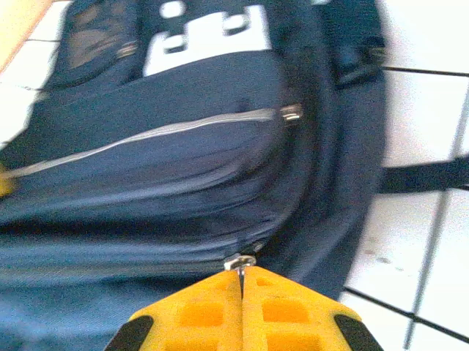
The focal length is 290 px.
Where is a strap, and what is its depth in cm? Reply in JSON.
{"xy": [438, 175], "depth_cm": 21.9}
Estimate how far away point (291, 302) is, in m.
0.070
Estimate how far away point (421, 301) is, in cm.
19.4
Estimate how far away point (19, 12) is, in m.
0.599
